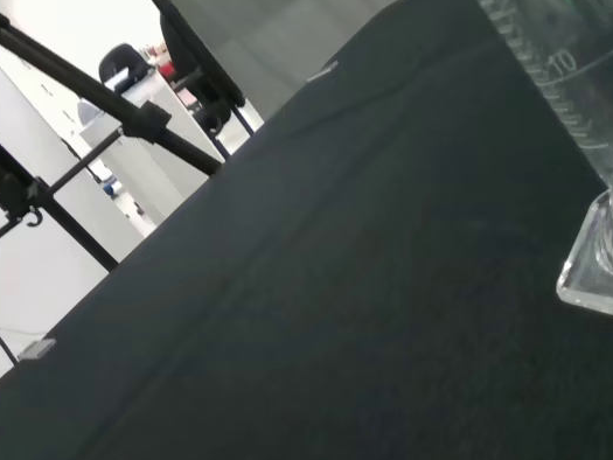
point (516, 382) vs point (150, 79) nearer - point (516, 382)
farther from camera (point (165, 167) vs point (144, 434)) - point (165, 167)
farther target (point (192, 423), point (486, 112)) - point (486, 112)
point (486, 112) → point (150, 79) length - 255 cm
